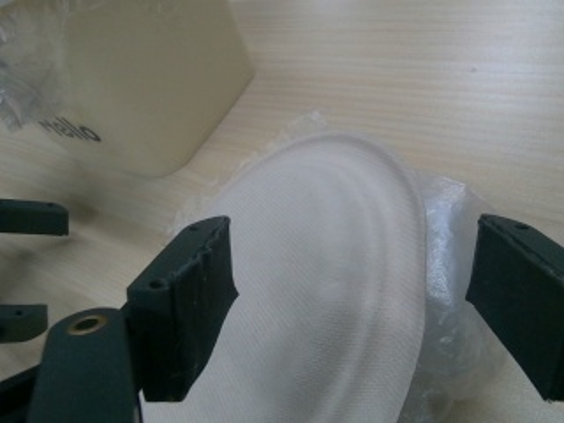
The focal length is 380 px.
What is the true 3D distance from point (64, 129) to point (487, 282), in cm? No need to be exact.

30

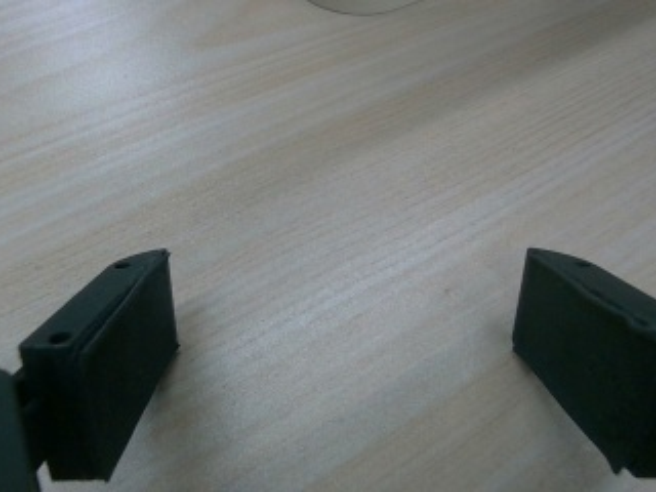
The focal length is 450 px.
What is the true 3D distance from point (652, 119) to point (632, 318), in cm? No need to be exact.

11

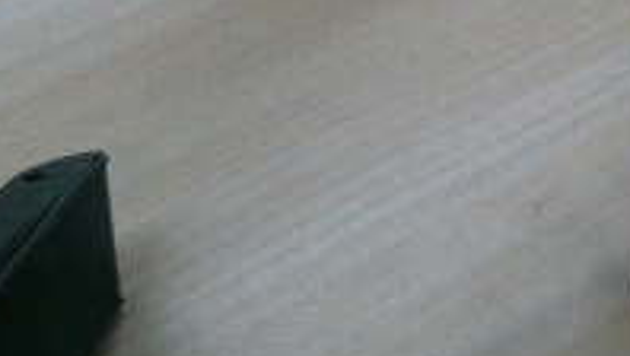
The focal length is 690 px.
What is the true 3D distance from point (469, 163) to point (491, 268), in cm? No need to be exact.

2

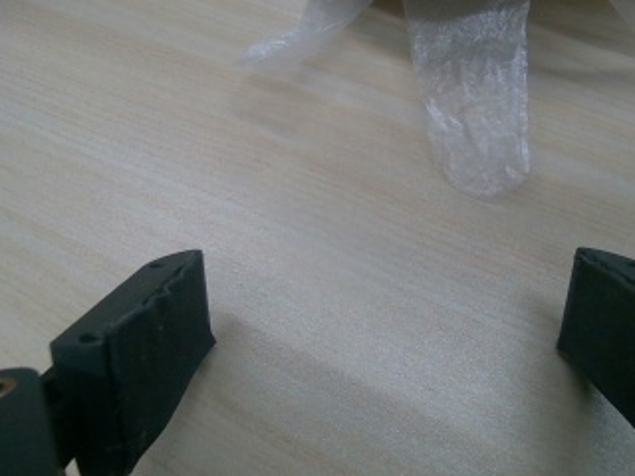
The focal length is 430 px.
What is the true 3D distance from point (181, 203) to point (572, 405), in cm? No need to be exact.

11

